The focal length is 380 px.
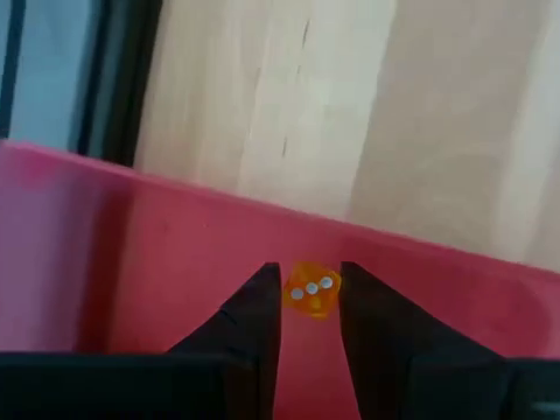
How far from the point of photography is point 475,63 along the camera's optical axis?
0.133 meters

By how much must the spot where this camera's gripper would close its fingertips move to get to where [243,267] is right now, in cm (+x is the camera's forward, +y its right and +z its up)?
(4.3, -2.2, -0.3)

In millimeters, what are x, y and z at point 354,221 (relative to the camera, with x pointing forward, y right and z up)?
(144, 28, -4)

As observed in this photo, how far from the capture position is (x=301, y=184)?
5.90 inches

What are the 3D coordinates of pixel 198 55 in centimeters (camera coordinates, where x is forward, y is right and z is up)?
(16.3, -3.5, 6.7)

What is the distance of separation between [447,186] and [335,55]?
6.5 centimetres

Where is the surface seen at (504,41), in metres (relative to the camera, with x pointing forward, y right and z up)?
(0.131, 0.077, 0.058)

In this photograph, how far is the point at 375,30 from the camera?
5.64 inches

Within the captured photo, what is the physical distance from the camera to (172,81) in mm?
167

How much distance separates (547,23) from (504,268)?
0.271 feet

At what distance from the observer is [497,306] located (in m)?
0.127

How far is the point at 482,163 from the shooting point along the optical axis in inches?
5.20

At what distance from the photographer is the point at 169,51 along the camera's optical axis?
6.59 inches

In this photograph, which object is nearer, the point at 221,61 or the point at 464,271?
the point at 464,271

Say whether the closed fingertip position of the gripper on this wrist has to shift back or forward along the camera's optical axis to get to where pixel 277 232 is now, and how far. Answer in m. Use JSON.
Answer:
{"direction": "forward", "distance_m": 0.040}

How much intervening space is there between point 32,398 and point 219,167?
129 millimetres

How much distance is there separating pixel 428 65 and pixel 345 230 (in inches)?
2.62

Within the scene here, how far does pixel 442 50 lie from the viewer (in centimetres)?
13.7

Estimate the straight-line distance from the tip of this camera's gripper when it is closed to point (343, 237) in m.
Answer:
0.040

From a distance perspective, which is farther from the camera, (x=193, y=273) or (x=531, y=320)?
(x=193, y=273)

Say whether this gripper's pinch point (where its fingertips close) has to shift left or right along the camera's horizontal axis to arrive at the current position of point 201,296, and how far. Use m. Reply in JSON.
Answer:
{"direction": "left", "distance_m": 0.040}

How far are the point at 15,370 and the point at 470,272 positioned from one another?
13.1 centimetres

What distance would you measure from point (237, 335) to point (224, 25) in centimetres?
14.0

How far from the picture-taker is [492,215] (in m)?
0.131

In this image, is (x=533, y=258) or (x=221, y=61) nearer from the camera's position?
(x=533, y=258)
